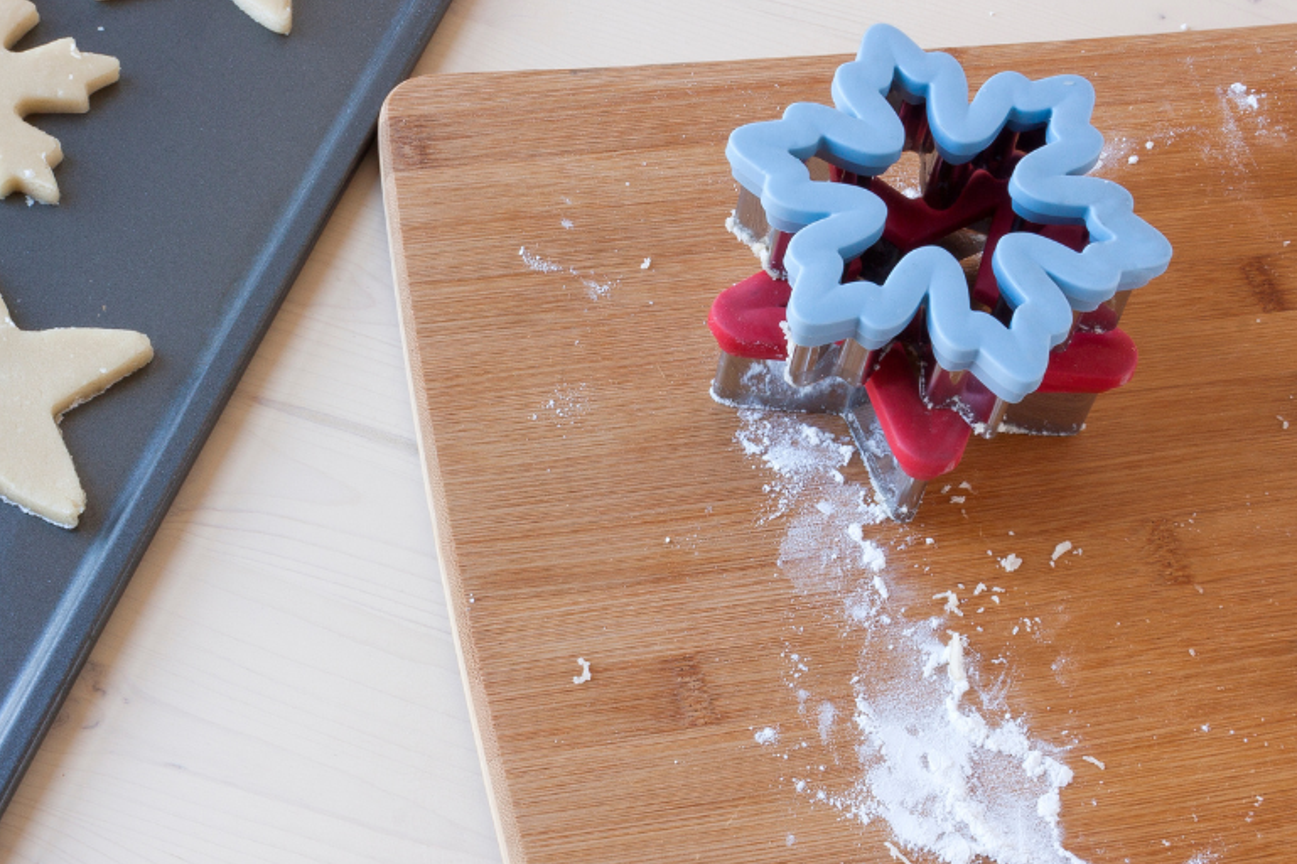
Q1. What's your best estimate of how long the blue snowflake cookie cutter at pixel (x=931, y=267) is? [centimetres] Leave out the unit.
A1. 9.0

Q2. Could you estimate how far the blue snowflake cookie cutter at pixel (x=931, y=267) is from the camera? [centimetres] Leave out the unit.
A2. 41.9

